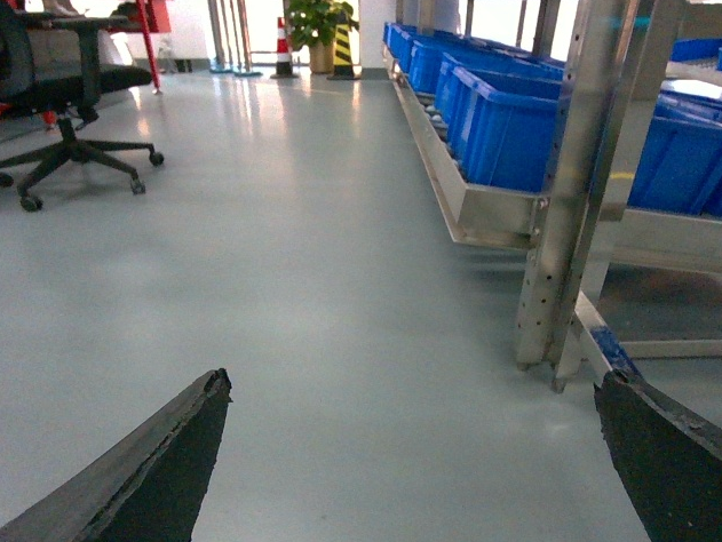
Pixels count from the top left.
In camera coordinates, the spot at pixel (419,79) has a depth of 161.2cm.
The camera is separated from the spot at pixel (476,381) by 89.5cm.
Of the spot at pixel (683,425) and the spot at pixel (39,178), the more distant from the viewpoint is the spot at pixel (39,178).
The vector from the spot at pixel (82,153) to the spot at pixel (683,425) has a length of 216.8cm.
